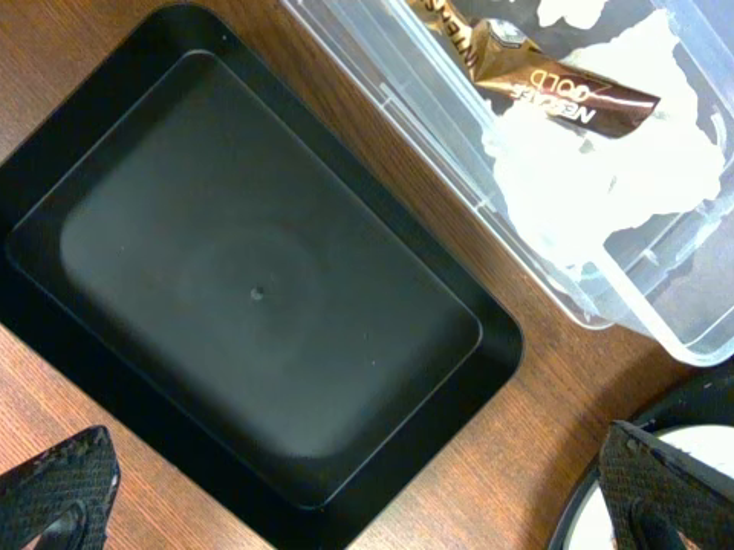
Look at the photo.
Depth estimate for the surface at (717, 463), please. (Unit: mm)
Roughly 349mm.

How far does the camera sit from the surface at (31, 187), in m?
Approximately 0.266m.

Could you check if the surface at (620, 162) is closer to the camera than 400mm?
yes

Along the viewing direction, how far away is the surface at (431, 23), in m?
Estimated at 0.279m.

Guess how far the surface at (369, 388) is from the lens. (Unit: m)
Estimated at 0.315m.

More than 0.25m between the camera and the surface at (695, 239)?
yes

